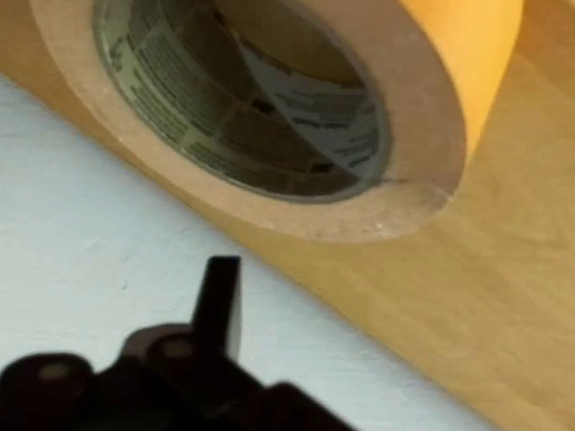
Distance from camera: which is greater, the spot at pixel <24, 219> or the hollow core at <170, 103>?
The spot at pixel <24, 219>.
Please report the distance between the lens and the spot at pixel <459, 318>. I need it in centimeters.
33.0 cm.
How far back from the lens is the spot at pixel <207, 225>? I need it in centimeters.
37.7 cm.
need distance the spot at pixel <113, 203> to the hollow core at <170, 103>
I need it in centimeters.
15.7 cm.
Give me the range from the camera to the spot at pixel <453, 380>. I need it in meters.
0.389 m.
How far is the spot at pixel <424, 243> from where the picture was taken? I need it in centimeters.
29.0 cm.
